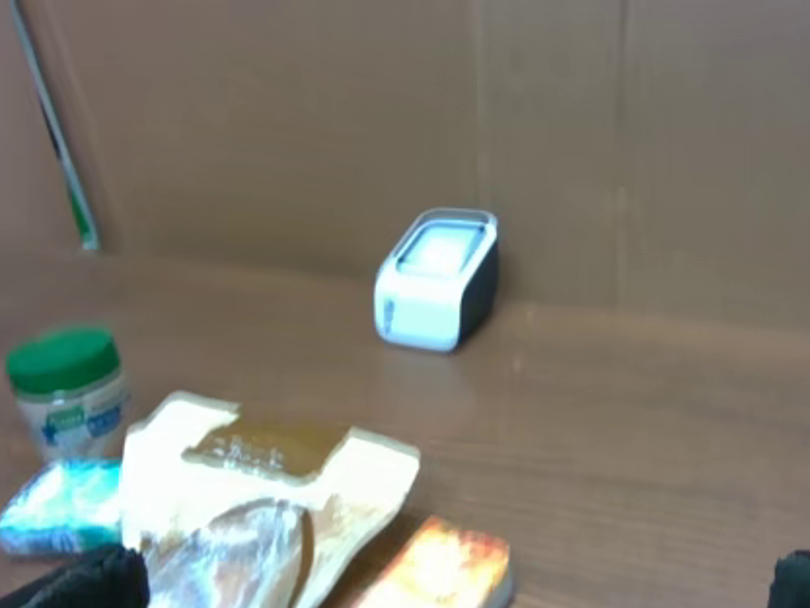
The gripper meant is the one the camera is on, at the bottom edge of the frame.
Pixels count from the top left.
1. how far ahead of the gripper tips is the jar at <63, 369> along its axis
28.7 centimeters
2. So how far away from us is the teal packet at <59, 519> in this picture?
35.5 centimeters
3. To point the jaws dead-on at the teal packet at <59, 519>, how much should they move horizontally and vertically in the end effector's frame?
23.5 centimeters to the left, 16.5 centimeters down
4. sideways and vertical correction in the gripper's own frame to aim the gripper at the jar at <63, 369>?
26.4 centimeters to the left, 10.8 centimeters down
